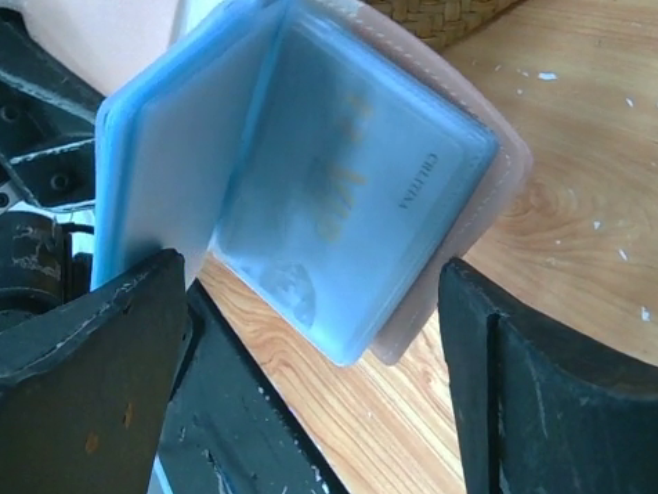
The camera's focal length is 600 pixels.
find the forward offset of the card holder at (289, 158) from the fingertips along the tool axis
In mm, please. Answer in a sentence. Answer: Looking down the gripper's axis, the fingertips are behind the card holder at (289, 158) by 24 millimetres.
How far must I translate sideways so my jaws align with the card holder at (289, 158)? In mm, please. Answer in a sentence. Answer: To be in line with the card holder at (289, 158), the fingertips should slide 6 millimetres left.
